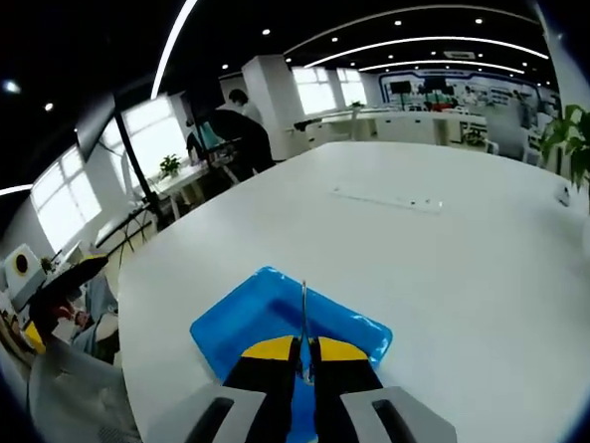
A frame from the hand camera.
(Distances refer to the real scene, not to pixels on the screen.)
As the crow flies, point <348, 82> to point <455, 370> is 280 inches.
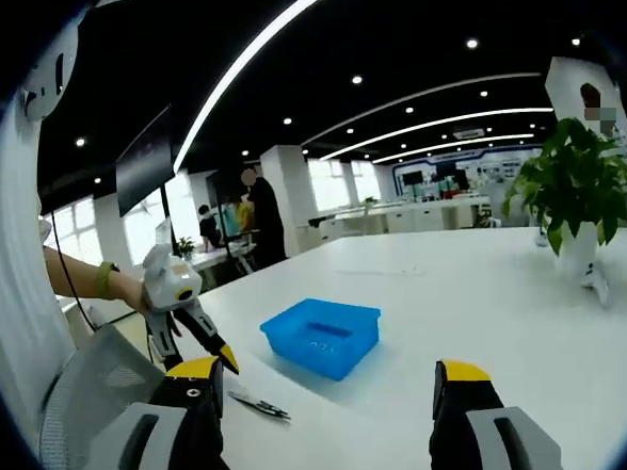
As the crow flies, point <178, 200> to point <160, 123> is 152 inches.
